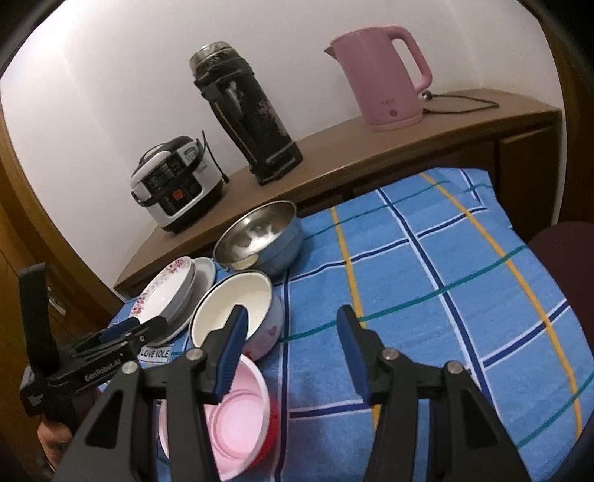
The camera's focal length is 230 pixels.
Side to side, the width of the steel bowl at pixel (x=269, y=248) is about 10.7 cm.
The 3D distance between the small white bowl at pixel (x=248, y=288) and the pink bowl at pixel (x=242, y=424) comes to 14.9 cm.
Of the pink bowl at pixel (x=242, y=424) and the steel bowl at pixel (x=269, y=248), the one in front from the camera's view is the pink bowl.
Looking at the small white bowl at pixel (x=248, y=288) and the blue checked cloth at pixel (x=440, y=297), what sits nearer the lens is the blue checked cloth.
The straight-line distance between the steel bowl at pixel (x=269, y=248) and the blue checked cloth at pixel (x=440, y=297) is 18.0 cm.
